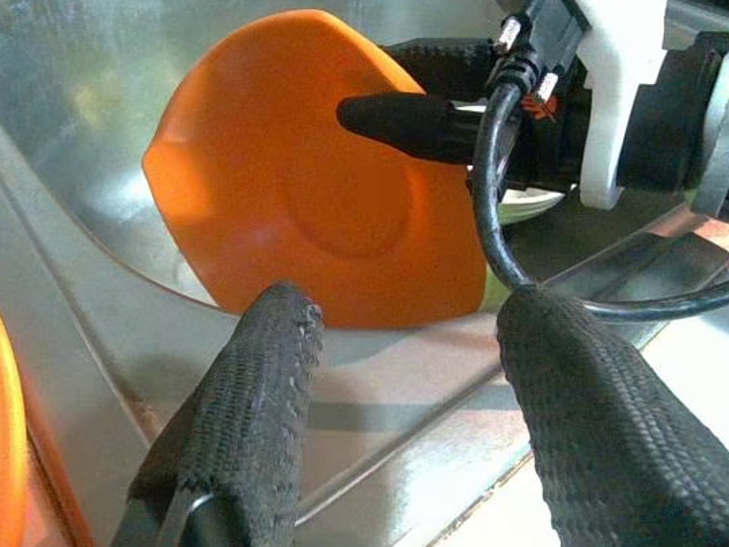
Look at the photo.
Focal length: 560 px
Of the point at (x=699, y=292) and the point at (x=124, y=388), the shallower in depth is the point at (x=124, y=388).
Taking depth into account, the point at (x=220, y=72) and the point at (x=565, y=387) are 10.1 inches apart.
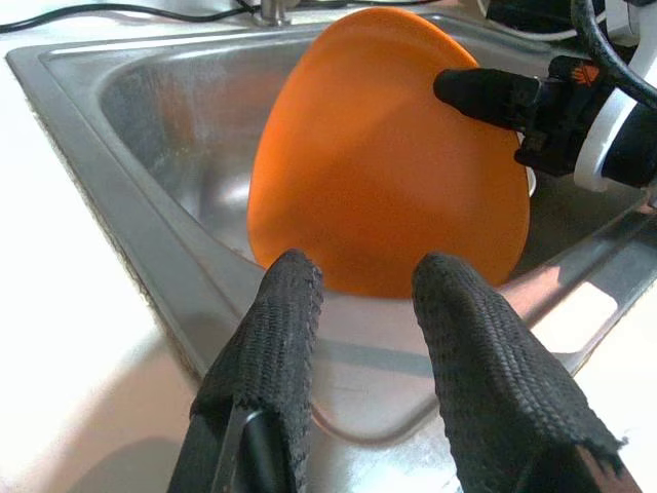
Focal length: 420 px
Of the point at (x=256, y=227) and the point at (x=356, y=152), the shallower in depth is the point at (x=356, y=152).
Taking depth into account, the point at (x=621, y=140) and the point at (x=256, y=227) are 10.7 inches apart.
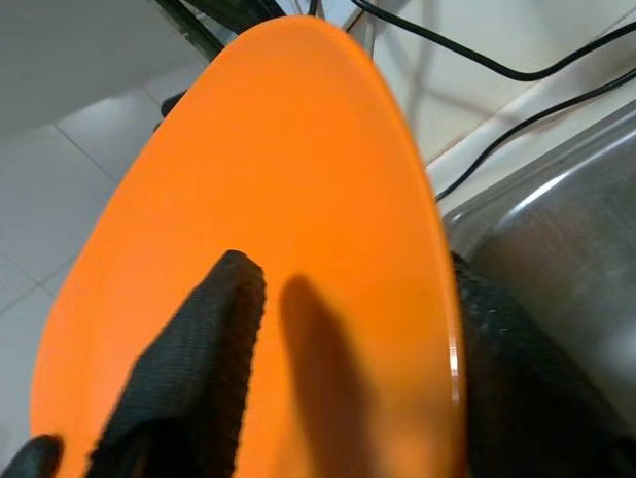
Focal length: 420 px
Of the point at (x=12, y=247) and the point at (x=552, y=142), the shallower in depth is the point at (x=552, y=142).
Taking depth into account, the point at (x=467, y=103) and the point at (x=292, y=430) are 15.7 inches apart.
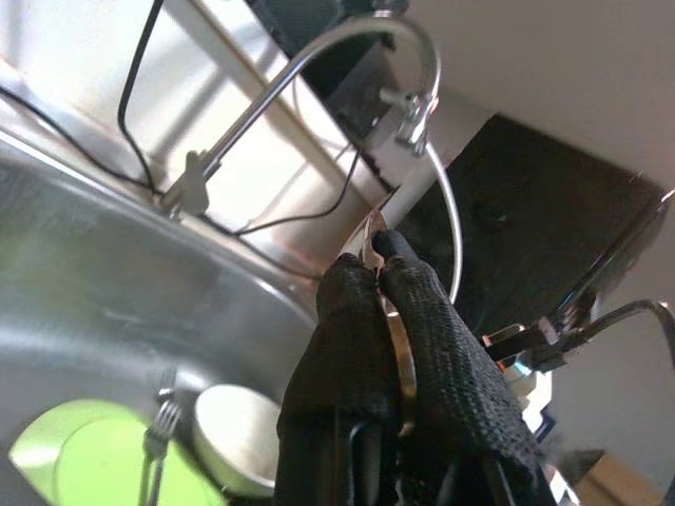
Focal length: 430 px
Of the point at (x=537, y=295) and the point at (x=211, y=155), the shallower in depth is the point at (x=211, y=155).
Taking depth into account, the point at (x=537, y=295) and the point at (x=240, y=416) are 17.4 inches apart.
